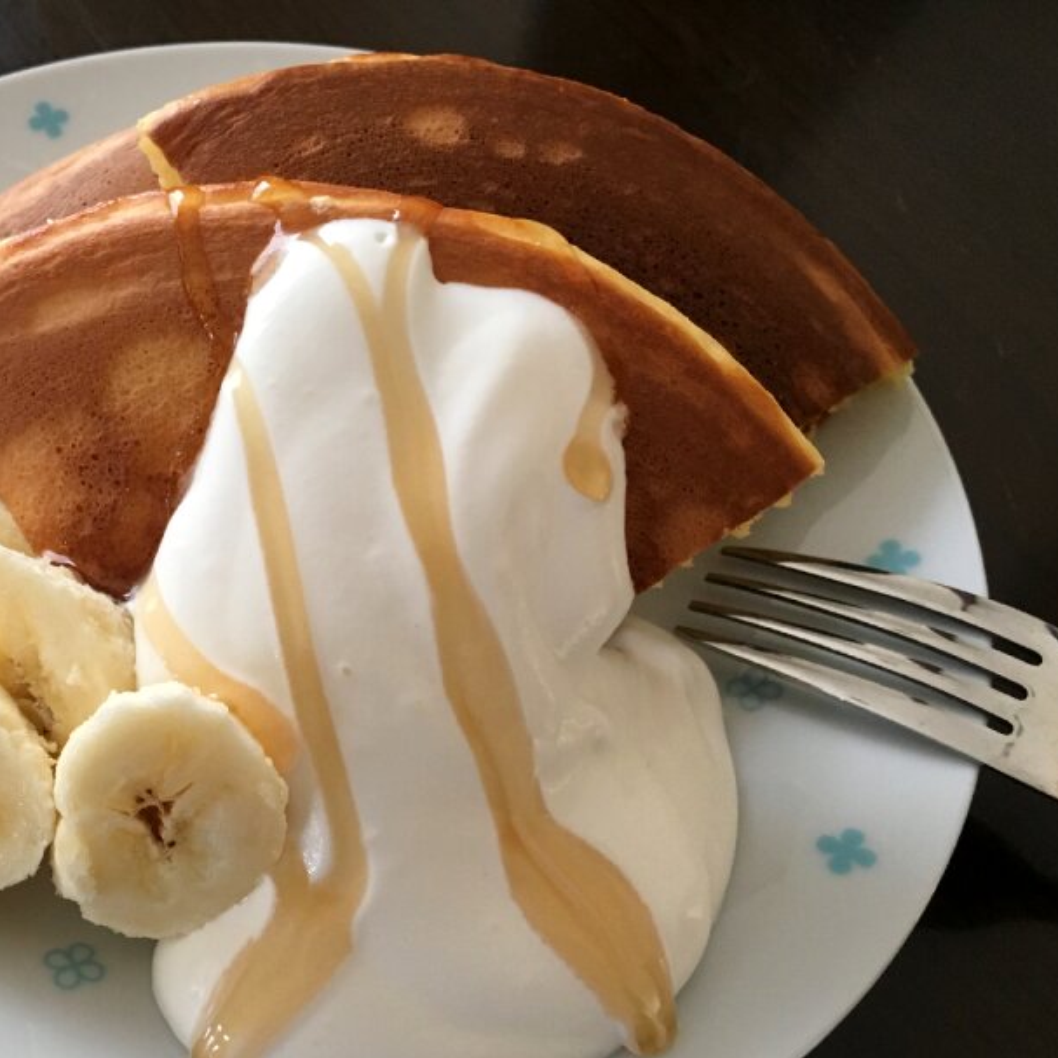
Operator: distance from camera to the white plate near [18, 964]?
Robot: roughly 13.1 inches
